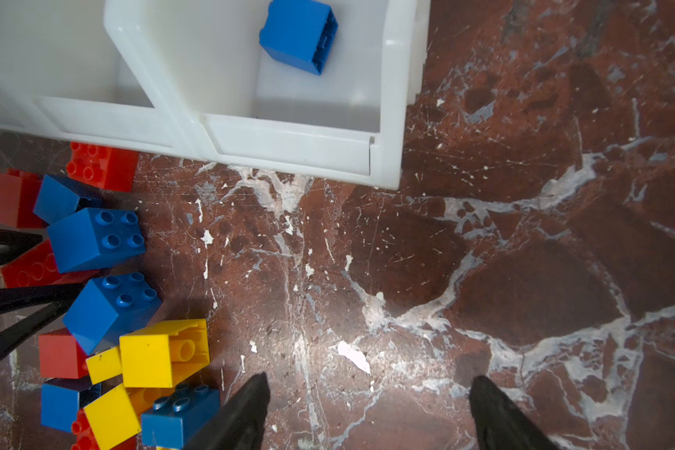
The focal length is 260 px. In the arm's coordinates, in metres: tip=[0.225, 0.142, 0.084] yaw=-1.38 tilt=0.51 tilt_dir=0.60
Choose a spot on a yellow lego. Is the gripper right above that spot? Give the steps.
Yellow lego: at (165, 350)
Where the gripper would land: (389, 319)
Offset right in the picture ≈ -0.139 m
Offset up in the picture ≈ -0.018 m
Picture right, in the arm's axes = (cos(yaw), sin(yaw)) = (cos(-1.38), sin(-1.38)) = (0.190, -0.982)
Picture up, in the arm's axes = (-sin(yaw), cos(yaw)) = (0.982, 0.190)
Move = offset right × picture right + offset up × picture up = -0.139 × (0.190, -0.982) + (-0.018) × (0.982, 0.190) = (-0.044, 0.133) m
Goal = tip + move = (0.225, 0.142) + (-0.044, 0.133) = (0.181, 0.275) m
Distance to move = √((-0.044)² + 0.133²) = 0.140 m
Lined up (within 0.02 m)? 0.140 ≥ 0.02, so no
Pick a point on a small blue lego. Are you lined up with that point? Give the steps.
Small blue lego: at (173, 421)
Where the gripper would land: (389, 319)
Offset right in the picture ≈ -0.134 m
Offset up in the picture ≈ -0.059 m
Picture right, in the arm's axes = (cos(yaw), sin(yaw)) = (cos(-1.38), sin(-1.38)) = (0.190, -0.982)
Picture up, in the arm's axes = (-sin(yaw), cos(yaw)) = (0.982, 0.190)
Move = offset right × picture right + offset up × picture up = -0.134 × (0.190, -0.982) + (-0.059) × (0.982, 0.190) = (-0.083, 0.120) m
Goal = tip + move = (0.225, 0.142) + (-0.083, 0.120) = (0.142, 0.262) m
Distance to move = √((-0.083)² + 0.120²) = 0.146 m
Lined up (within 0.02 m)? 0.146 ≥ 0.02, so no
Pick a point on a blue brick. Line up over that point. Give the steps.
Blue brick: at (97, 237)
Where the gripper would land: (389, 319)
Offset right in the picture ≈ -0.194 m
Offset up in the picture ≈ 0.051 m
Picture right, in the arm's axes = (cos(yaw), sin(yaw)) = (cos(-1.38), sin(-1.38)) = (0.190, -0.982)
Picture up, in the arm's axes = (-sin(yaw), cos(yaw)) = (0.982, 0.190)
Move = offset right × picture right + offset up × picture up = -0.194 × (0.190, -0.982) + 0.051 × (0.982, 0.190) = (0.013, 0.200) m
Goal = tip + move = (0.225, 0.142) + (0.013, 0.200) = (0.238, 0.342) m
Distance to move = √(0.013² + 0.200²) = 0.200 m
Already lined up (within 0.02 m)? 0.200 ≥ 0.02, so no
